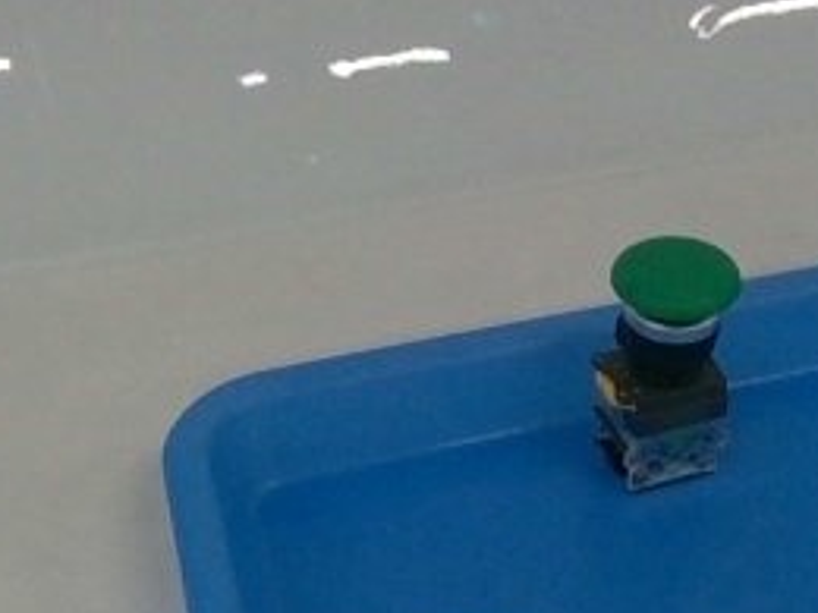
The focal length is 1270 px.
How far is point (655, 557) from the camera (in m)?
0.394
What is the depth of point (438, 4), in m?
0.536
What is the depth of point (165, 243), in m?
0.533
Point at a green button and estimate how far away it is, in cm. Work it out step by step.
Location: (674, 281)
Endpoints: (611, 281), (740, 281)
Size in the image = 740 - 611 = 129 px
Physical size: about 3.8 cm
Distance = focal length * physical size / size in the image = 1270 * 3.8 / 129 = 37.4 cm
